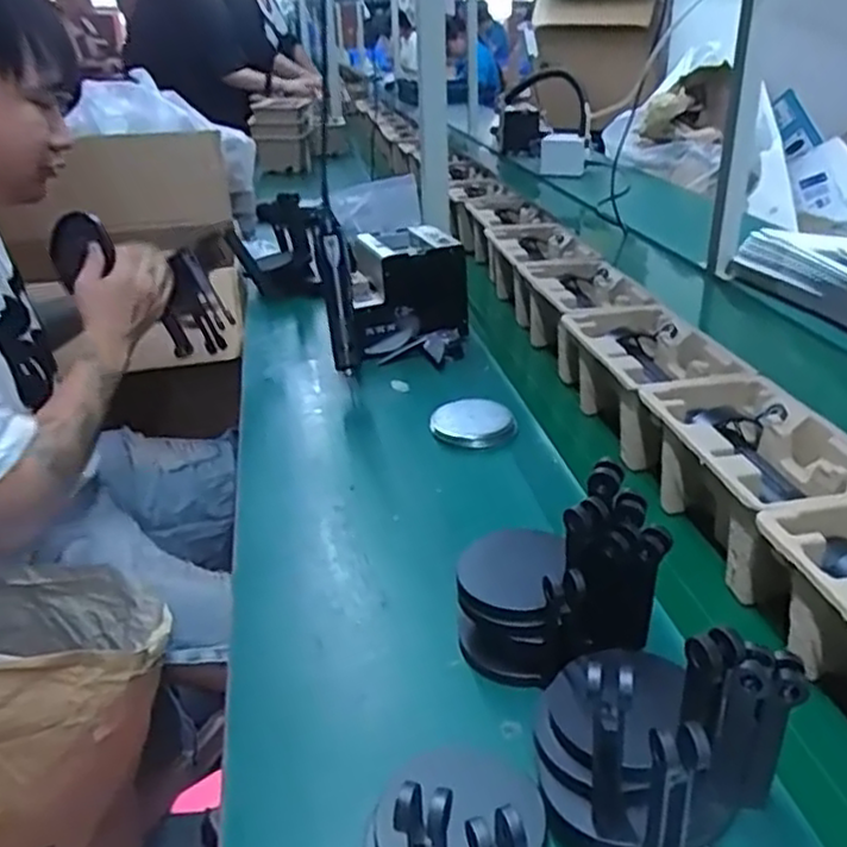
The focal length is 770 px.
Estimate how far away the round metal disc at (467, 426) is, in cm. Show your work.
Endpoints: (428, 425), (516, 425)
Actual span ≈ 10.4 cm
Apparent span = 516 − 428 = 88 px
Distance = focal length × actual span / apparent span = 770 × 10.4 / 88 = 91.0 cm
